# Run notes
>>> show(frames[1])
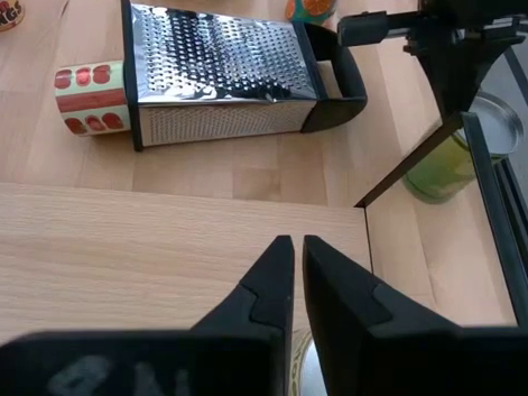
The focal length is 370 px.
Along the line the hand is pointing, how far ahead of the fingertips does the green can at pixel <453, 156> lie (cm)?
19.9cm more.
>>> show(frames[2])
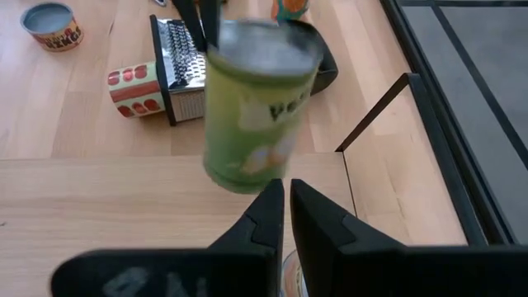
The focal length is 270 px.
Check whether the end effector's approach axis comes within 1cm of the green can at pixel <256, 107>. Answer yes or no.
no
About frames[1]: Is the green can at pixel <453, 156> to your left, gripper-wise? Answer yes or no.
no
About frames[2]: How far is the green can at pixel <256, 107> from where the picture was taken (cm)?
Its depth is about 14.5cm.
